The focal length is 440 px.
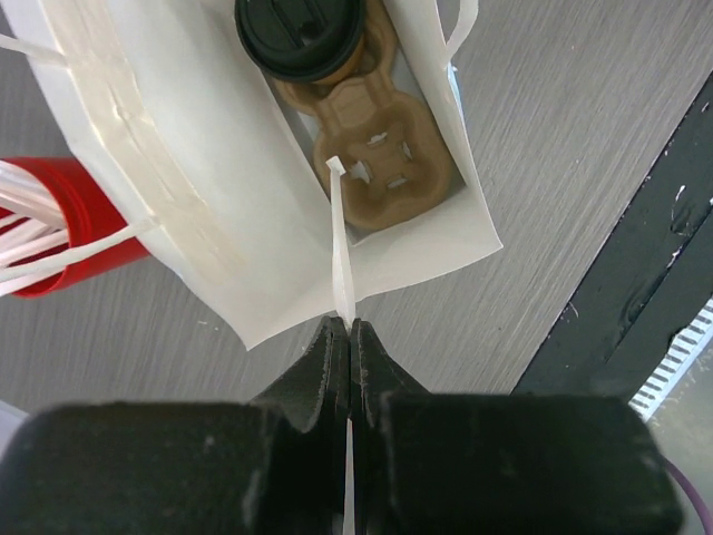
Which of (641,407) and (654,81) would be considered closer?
(654,81)

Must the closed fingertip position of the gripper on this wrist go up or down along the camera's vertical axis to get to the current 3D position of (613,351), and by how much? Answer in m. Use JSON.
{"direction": "down", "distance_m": 0.061}

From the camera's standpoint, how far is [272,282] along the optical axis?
23.0 centimetres

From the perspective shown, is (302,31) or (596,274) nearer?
(302,31)

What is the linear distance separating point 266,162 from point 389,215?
0.12 m

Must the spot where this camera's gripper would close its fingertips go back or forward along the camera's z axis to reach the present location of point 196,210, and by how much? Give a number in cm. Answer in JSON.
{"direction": "forward", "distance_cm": 6.8}

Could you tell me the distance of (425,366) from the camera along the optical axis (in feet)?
1.51

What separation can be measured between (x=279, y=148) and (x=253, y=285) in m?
0.16

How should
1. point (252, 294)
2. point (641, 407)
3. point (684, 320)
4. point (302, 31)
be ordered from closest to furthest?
point (252, 294)
point (302, 31)
point (684, 320)
point (641, 407)

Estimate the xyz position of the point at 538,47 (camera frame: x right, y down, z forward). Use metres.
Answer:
(0.152, -0.187, 0.364)

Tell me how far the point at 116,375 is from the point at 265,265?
409 mm

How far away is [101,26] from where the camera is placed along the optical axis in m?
0.20

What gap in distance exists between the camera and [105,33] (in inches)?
8.05

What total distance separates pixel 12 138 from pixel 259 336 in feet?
1.56

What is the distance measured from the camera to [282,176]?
0.32 m

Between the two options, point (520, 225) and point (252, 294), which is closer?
point (252, 294)

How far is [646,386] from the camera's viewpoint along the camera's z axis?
421 mm

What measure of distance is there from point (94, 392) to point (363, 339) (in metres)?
0.57

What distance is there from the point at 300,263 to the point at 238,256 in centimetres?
5.6

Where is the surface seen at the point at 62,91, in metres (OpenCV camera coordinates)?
(-0.120, -0.072, 0.176)

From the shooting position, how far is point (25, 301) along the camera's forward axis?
0.53 metres

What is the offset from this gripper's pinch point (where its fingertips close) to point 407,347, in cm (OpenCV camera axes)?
(5.5, 6.2, 30.8)

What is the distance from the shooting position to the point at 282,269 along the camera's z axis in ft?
0.82

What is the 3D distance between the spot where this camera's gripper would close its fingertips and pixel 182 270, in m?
0.08

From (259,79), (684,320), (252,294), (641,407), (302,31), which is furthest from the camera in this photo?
(641,407)

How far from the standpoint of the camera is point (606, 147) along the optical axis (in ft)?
1.23

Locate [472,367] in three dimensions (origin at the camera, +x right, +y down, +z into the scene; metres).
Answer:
(0.119, 0.100, 0.450)
